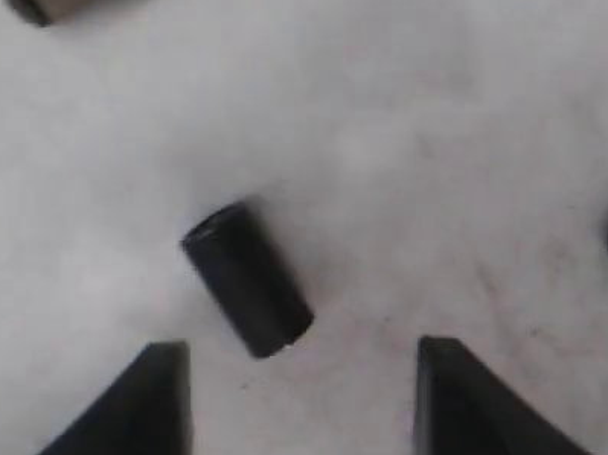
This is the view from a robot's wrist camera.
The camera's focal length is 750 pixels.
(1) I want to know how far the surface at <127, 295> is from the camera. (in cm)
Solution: 19.1 centimetres, roughly.
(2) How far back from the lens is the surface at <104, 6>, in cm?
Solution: The camera is 18.4 centimetres from the surface at <104, 6>.
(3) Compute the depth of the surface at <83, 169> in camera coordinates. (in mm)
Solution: The depth is 186 millimetres.
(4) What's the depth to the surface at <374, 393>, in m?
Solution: Looks like 0.204 metres.
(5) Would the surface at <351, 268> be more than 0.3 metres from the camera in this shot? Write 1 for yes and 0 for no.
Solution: 0
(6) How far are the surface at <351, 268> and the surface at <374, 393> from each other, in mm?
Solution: It's about 34 millimetres.
